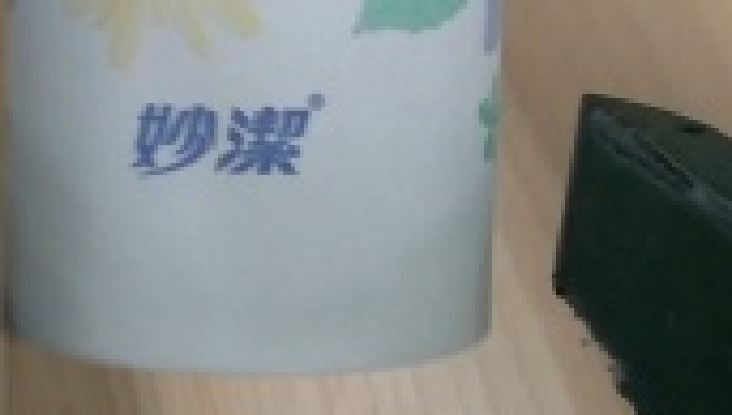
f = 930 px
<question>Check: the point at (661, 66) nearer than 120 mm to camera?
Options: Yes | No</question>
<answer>No</answer>
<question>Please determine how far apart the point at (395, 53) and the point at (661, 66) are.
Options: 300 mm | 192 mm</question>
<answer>192 mm</answer>
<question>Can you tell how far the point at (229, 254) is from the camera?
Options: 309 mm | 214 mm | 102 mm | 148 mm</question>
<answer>102 mm</answer>
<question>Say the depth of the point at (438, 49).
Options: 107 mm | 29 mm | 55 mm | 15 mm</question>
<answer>107 mm</answer>
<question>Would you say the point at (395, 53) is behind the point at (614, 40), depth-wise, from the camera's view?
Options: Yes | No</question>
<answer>No</answer>
